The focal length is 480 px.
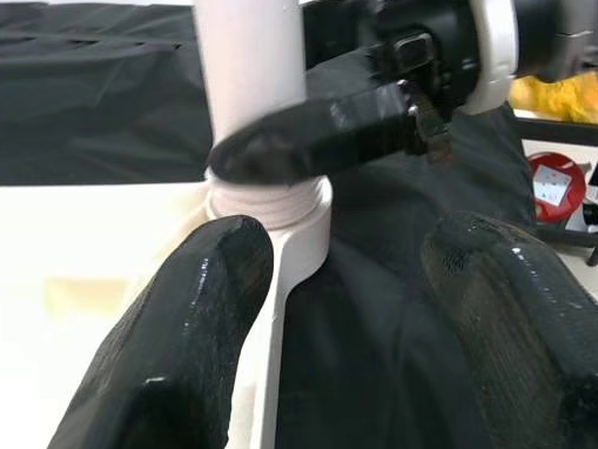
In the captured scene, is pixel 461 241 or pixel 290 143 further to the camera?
pixel 290 143

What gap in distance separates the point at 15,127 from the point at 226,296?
33.6 cm

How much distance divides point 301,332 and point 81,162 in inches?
7.56

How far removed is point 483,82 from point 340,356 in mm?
118

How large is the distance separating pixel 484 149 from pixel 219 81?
0.618 ft

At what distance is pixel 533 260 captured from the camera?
70 millimetres

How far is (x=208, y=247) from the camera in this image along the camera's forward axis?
7.8cm

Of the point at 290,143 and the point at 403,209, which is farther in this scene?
the point at 403,209

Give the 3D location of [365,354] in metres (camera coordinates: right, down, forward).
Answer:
(0.027, 0.052, 0.193)

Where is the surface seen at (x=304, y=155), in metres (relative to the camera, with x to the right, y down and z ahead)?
(0.002, -0.023, 0.158)

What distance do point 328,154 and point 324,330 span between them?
8.1 cm

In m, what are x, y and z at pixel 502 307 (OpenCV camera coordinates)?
(0.029, 0.012, 0.068)

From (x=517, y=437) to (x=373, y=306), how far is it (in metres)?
0.146

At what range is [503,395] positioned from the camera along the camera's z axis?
69 millimetres

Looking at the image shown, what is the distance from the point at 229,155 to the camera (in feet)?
0.563

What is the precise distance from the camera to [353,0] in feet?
0.634

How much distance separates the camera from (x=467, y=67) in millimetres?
172

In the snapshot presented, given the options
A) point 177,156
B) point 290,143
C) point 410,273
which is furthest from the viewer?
point 177,156

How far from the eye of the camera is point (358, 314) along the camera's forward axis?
209 millimetres

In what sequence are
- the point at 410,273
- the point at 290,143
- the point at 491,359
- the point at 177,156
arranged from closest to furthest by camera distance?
the point at 491,359 → the point at 290,143 → the point at 410,273 → the point at 177,156

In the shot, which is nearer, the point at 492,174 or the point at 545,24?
the point at 545,24

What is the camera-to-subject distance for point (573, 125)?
0.846 m

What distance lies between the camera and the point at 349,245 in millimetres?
242
